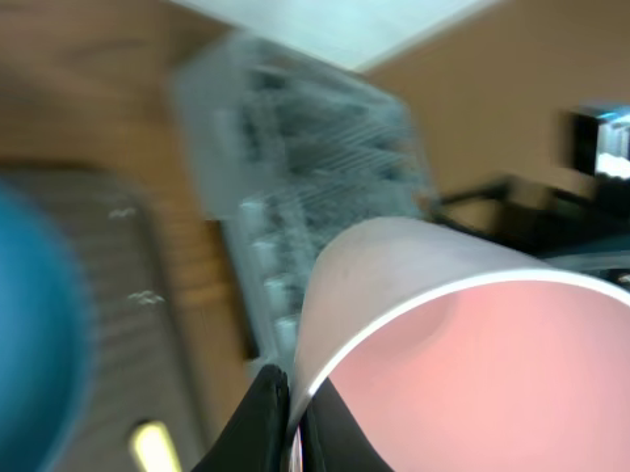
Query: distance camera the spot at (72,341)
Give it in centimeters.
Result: Around 25.0 centimeters.
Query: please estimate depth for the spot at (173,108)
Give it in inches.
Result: Around 17.3 inches.
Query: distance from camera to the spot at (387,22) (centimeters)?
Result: Around 77.2 centimeters.
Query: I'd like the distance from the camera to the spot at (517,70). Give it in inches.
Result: Around 32.3 inches.
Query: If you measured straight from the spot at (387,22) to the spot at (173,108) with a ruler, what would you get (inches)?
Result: Around 19.7 inches.
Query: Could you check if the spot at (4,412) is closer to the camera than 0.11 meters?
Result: Nope.
